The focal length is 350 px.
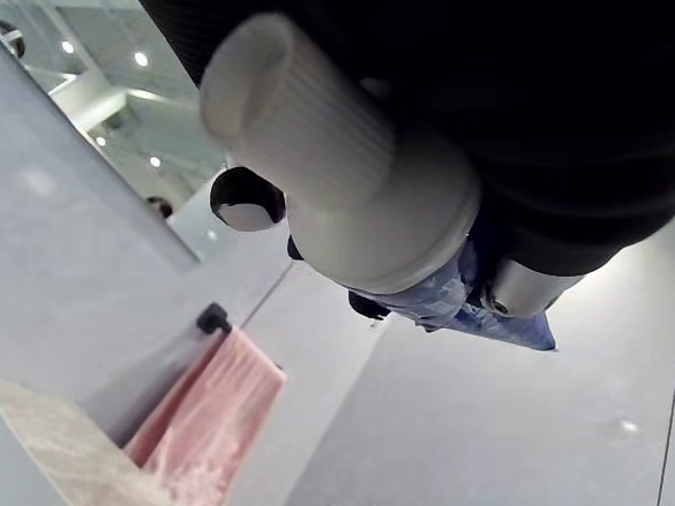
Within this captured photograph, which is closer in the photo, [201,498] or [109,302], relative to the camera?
[109,302]

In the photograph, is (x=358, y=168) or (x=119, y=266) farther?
(x=119, y=266)

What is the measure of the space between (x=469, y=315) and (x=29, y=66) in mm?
509

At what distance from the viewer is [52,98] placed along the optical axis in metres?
0.42

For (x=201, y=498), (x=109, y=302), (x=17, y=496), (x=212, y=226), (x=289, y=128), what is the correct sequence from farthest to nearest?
1. (x=201, y=498)
2. (x=212, y=226)
3. (x=109, y=302)
4. (x=17, y=496)
5. (x=289, y=128)

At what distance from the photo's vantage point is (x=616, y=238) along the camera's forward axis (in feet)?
0.22

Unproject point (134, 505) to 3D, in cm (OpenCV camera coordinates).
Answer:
(-22.3, 27.9, 38.3)

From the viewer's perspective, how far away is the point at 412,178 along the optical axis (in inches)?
2.68

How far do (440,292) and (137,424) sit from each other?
72.9 cm

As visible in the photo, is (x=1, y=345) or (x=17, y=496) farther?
(x=1, y=345)

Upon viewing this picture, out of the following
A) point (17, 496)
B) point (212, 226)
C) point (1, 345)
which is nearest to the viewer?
point (17, 496)

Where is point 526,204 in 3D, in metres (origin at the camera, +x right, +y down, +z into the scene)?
(0.038, -0.010, 0.068)

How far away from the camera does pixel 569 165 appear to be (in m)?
0.06

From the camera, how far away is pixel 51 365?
1.597 feet

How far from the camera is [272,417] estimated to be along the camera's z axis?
40.85 inches

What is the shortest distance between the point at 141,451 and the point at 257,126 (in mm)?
769

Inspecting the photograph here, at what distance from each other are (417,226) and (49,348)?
586mm

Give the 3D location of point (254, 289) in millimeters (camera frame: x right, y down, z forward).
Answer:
(-188, 86, 802)

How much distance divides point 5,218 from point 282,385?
0.76 metres

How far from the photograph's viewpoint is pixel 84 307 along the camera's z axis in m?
0.51

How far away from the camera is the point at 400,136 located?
2.61 inches

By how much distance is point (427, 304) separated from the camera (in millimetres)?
100
